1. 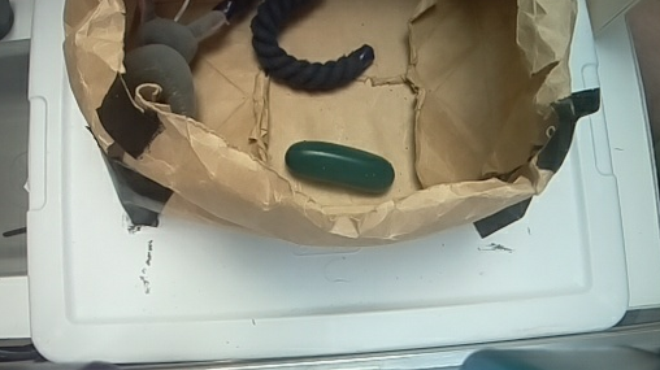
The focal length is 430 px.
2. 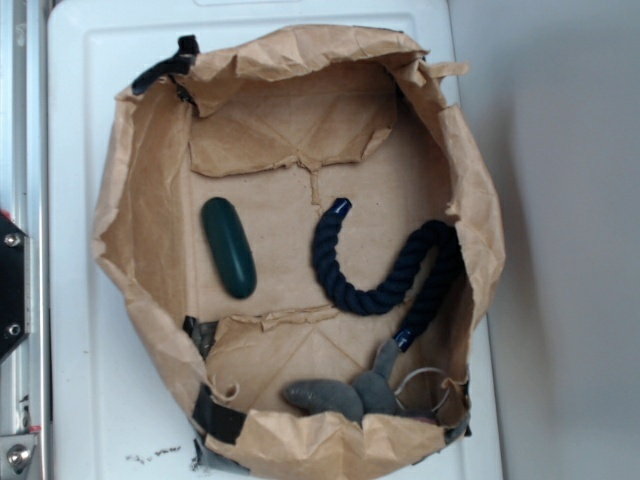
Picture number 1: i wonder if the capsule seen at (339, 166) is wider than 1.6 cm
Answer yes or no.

Yes

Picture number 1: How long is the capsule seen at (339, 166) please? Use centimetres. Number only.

7.2

